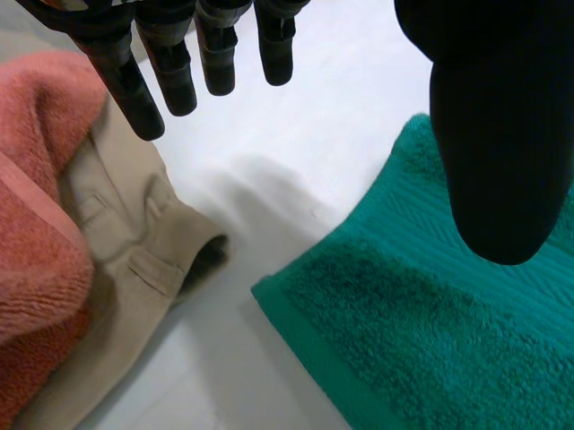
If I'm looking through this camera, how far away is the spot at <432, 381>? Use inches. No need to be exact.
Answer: 5 inches
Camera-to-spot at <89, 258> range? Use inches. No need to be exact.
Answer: 6 inches
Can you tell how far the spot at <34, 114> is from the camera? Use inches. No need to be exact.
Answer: 7 inches
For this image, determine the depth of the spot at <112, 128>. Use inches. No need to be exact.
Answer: 9 inches
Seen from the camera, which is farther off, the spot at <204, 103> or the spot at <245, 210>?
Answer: the spot at <204, 103>
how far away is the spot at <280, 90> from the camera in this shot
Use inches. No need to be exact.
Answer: 13 inches
